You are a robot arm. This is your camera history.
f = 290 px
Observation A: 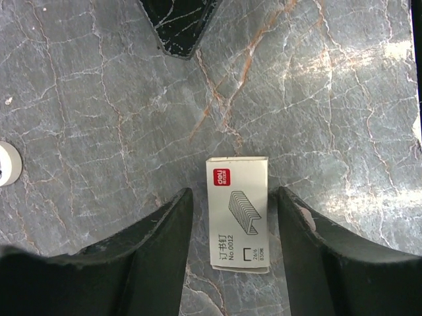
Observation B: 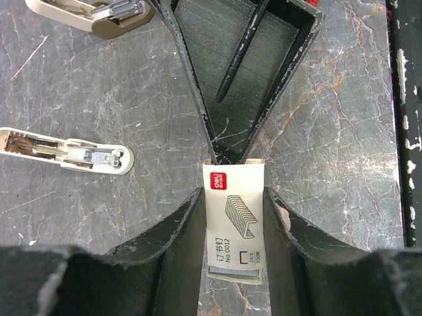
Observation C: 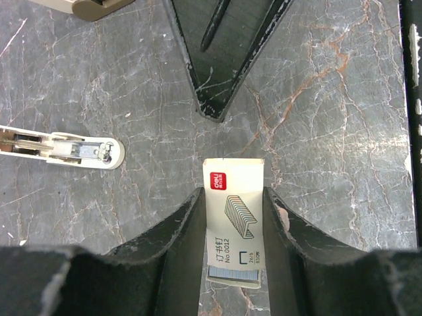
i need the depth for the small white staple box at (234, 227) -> Approx. 13.8 cm.
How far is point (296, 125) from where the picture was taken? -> Approx. 20.8 cm.
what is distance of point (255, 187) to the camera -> Approx. 13.3 cm.
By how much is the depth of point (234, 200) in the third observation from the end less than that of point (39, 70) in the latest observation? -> 17.5 cm.
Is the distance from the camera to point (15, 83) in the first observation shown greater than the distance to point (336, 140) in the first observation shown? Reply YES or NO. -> YES.
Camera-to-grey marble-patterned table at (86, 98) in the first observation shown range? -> Approx. 16.8 cm.
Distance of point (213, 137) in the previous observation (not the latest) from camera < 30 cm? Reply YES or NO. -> YES.
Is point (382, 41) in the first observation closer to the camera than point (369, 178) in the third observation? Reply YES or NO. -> YES.
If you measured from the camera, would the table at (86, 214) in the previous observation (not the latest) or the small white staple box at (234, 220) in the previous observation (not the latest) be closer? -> The small white staple box.
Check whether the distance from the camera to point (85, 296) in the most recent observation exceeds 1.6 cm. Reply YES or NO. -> YES.
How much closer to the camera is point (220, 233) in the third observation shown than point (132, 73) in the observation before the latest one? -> 16.0 cm.
